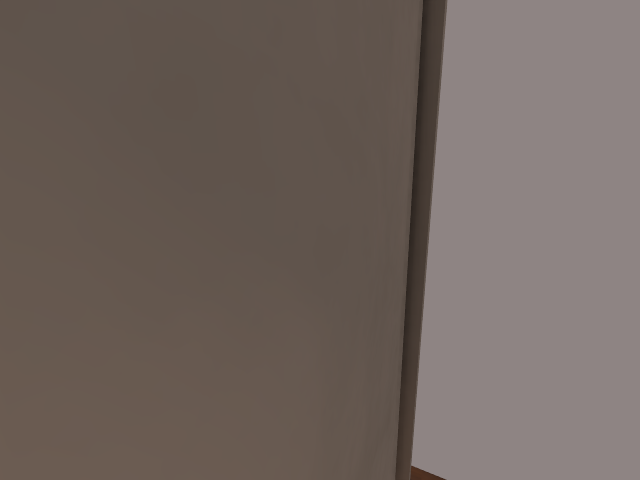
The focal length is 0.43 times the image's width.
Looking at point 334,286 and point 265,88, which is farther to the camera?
point 334,286

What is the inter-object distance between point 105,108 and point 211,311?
10.2 centimetres

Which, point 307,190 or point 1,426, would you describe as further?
point 307,190

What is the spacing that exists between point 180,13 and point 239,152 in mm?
64

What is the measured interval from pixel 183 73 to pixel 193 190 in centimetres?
5.1

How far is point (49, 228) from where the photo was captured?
0.089m

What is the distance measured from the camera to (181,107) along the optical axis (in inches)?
4.99

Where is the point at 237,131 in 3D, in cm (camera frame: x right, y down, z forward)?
(-4.6, -6.1, 16.0)

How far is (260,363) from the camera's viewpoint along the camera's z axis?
201mm

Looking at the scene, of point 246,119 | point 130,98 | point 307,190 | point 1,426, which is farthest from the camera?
point 307,190

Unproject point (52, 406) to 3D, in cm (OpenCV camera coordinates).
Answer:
(-8.8, 5.5, 9.4)

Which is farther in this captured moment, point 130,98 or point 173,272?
point 173,272

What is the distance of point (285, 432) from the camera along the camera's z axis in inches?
9.63

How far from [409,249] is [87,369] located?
0.823 meters

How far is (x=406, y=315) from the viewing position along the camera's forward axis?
90.6 centimetres

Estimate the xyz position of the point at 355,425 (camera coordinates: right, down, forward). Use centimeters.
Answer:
(5.7, 30.0, 46.3)

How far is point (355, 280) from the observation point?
0.390 meters

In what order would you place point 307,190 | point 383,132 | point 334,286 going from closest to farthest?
point 307,190, point 334,286, point 383,132

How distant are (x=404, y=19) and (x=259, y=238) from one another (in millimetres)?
551

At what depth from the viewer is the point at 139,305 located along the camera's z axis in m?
0.118

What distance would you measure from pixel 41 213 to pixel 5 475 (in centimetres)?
7.9

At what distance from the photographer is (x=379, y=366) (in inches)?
23.74

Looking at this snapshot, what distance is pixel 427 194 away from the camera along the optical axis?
2.583ft
